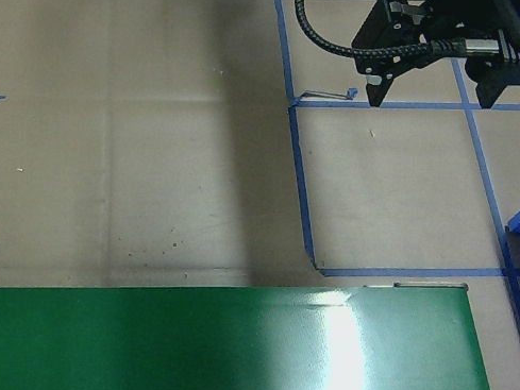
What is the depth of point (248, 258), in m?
0.87
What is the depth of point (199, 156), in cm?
93.8
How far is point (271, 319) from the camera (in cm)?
76.6
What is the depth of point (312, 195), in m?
0.91
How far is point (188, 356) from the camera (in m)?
0.74
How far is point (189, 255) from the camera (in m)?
0.87
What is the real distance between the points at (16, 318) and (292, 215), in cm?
35.5
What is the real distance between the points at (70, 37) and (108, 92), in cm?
10.5
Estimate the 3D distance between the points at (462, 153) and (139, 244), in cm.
43.6
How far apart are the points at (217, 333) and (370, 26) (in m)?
0.36
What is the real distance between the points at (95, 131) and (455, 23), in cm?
53.0
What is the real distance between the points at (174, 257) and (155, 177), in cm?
10.7
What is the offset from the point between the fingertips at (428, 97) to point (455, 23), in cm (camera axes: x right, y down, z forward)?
-1.3, -4.2, -9.1
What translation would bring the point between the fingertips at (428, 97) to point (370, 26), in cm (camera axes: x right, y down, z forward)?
-6.5, -4.5, -6.6
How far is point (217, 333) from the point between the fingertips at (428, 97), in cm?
31.9
